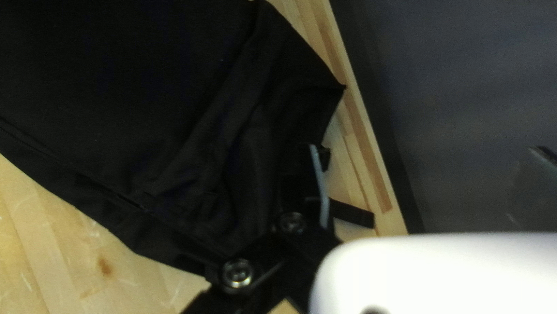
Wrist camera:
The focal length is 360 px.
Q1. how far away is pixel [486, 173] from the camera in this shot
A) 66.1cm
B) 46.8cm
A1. A)

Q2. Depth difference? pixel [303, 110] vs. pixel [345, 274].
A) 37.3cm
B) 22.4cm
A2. A)

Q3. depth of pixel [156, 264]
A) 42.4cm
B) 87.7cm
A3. A)

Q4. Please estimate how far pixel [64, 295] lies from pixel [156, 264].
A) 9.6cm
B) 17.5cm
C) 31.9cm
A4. A)

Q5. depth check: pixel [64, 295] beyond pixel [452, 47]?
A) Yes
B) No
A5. B)

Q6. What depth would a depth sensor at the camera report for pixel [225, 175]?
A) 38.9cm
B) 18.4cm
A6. A)

